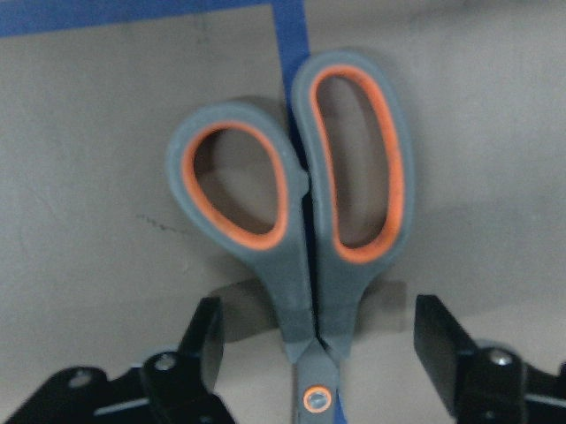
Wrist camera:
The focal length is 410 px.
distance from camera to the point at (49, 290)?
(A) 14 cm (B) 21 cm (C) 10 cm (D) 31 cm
A
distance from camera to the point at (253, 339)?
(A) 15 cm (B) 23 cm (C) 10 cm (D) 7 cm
A
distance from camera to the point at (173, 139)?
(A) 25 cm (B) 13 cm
B
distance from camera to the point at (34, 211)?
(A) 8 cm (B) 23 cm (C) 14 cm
C
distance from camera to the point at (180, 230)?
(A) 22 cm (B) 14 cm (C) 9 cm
B
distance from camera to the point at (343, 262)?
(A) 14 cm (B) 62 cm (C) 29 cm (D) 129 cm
A
